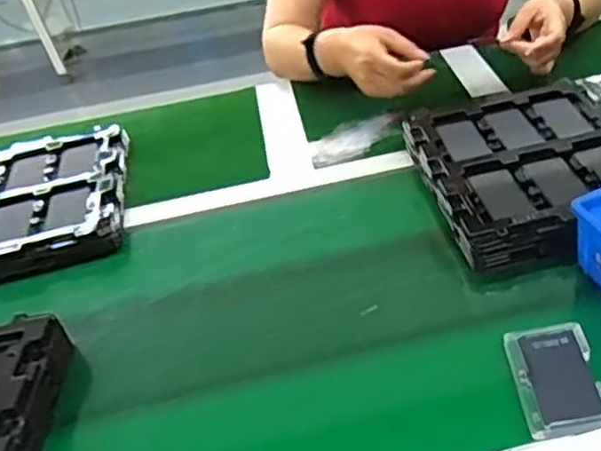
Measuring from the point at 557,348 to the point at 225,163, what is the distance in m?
0.50

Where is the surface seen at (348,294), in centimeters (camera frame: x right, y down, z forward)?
(4.4, 6.2, 59.3)

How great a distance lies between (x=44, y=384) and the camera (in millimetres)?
553

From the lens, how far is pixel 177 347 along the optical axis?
606 millimetres

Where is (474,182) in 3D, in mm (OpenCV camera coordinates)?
(173, -43, 649)

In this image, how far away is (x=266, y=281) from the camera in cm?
63.3

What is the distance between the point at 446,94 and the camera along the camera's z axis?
0.90 metres

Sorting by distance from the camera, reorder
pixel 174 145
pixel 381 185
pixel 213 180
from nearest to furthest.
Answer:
pixel 381 185 < pixel 213 180 < pixel 174 145

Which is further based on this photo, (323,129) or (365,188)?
(323,129)

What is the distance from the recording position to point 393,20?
3.409 feet

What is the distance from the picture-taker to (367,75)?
2.708 ft

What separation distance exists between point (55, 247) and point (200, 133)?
10.92 inches

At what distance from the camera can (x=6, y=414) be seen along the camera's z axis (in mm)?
508

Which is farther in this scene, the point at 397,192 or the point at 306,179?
the point at 306,179

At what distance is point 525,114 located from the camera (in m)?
0.75

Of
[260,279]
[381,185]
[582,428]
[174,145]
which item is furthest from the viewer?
[174,145]

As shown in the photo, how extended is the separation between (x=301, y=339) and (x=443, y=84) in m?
0.50

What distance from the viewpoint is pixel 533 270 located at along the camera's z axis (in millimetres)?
567

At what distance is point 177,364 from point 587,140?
0.46 m

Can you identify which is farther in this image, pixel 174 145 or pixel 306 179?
pixel 174 145

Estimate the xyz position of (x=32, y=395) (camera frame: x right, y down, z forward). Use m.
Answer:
(-0.194, 0.130, 0.533)

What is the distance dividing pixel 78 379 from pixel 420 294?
304mm

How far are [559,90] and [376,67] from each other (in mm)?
219
